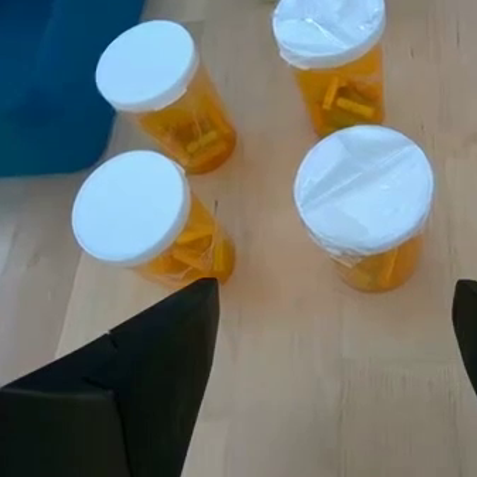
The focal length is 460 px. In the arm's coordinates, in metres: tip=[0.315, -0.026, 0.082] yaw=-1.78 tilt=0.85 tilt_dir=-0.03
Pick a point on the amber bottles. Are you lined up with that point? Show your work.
Amber bottles: at (363, 201)
Going straight down, the gripper lands at: (362, 374)
Error right in the image ≈ 0.008 m
Error up in the image ≈ 0.040 m
Image right, in the arm's axes = (cos(yaw), sin(yaw)) = (cos(-1.78), sin(-1.78)) = (-0.208, -0.978)
Image up, in the arm's axes = (-sin(yaw), cos(yaw)) = (0.978, -0.208)
Move = error right · image right + error up · image up = 0.008 · (-0.208, -0.978) + 0.040 · (0.978, -0.208) = (0.037, -0.016) m
New position = tip + move = (0.315, -0.026) + (0.037, -0.016) = (0.352, -0.042) m
Length of the move = √(0.037² + (-0.016)²) = 0.040 m
Lined up (within 0.02 m)? 0.040 ≥ 0.02, so no
